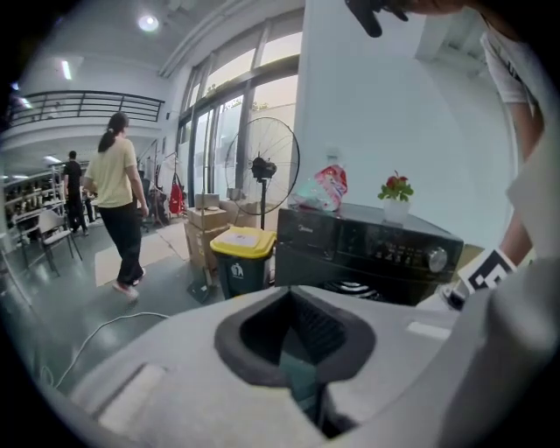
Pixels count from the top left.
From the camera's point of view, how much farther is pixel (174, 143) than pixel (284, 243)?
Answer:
Around 2.07 m deeper.
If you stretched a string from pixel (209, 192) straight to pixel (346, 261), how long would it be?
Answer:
Just about 2.48 m.
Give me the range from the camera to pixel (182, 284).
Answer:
Approximately 0.97 m.
